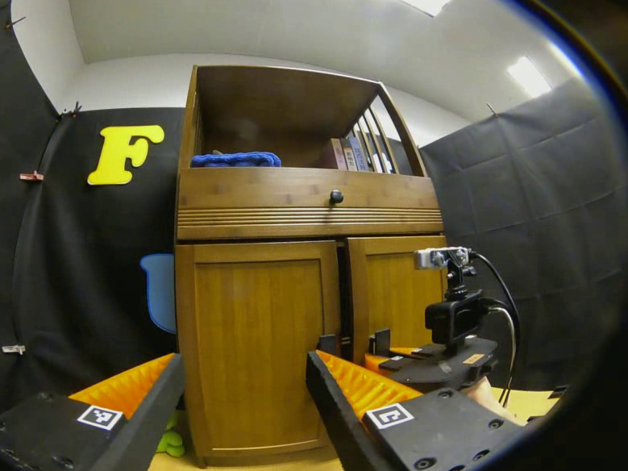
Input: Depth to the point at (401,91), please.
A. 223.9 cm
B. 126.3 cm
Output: A.
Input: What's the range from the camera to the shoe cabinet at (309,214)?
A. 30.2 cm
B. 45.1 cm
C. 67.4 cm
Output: B.
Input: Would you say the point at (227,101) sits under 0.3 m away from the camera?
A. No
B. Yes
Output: A.
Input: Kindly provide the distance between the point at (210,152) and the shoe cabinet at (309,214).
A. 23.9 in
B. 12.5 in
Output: A.
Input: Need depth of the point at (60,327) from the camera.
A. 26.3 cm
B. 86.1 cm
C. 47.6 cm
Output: C.
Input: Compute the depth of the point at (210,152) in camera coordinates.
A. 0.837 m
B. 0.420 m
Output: A.
